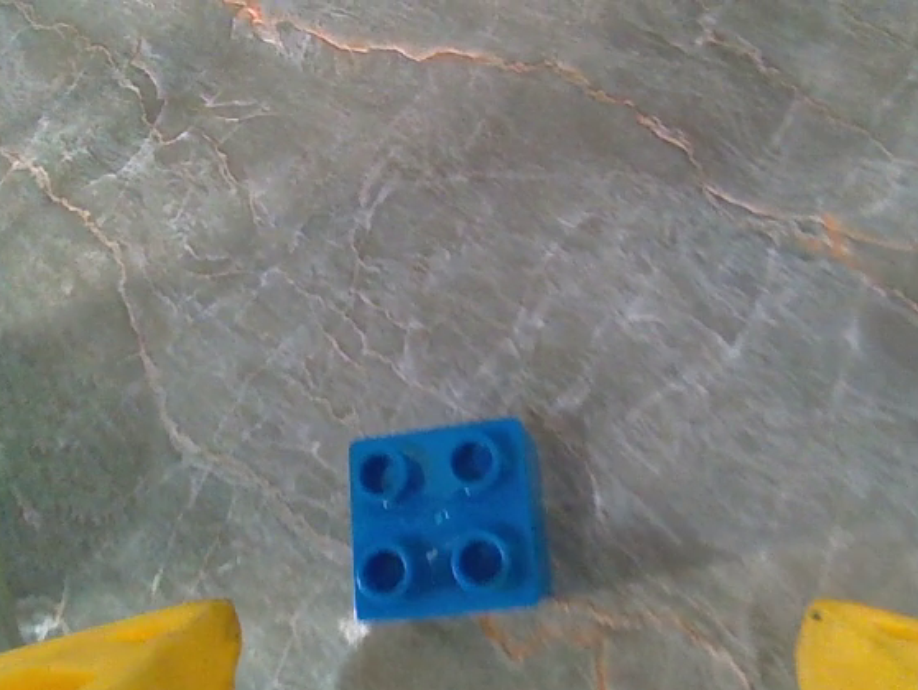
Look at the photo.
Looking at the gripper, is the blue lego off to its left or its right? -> Left.
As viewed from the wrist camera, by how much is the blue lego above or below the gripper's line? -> 0.6 cm up.
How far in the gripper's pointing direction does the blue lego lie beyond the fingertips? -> Around 1.9 cm.
